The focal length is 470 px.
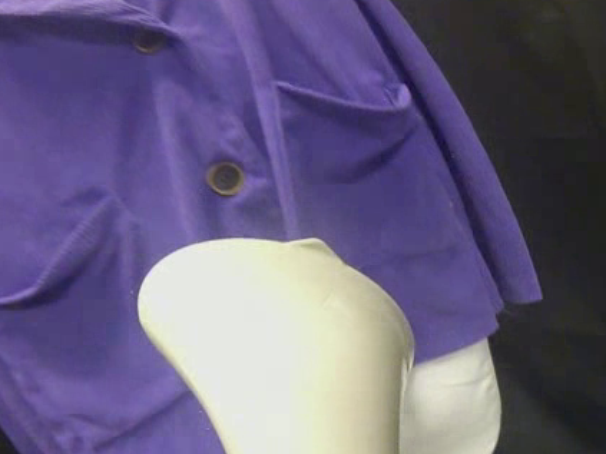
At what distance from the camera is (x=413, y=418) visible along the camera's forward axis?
29.0 cm

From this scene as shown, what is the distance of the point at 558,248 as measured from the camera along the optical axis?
2.253ft

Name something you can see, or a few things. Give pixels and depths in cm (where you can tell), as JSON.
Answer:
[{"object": "white garment", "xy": [454, 420], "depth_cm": 29.5}, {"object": "cream garment steamer", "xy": [300, 420]}, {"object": "purple shirt", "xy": [141, 205], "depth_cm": 28.1}]

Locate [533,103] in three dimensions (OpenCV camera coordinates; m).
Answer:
(0.342, -0.243, 0.650)

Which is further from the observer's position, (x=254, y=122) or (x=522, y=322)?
(x=522, y=322)

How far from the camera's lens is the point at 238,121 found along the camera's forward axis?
0.282m

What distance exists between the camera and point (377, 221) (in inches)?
11.58

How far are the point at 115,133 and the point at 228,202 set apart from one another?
9.1cm

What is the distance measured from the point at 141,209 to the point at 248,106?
97 millimetres

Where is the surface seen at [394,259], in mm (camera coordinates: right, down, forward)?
(58, 23, 297)

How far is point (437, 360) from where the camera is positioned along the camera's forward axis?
0.296m

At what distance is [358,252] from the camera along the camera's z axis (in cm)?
29.1

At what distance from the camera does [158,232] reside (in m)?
0.280

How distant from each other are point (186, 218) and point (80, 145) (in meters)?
0.092

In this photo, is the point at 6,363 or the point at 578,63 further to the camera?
the point at 578,63

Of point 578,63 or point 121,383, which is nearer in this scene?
point 121,383

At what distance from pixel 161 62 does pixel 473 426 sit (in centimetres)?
35.9

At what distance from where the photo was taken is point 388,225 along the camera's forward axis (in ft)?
0.970
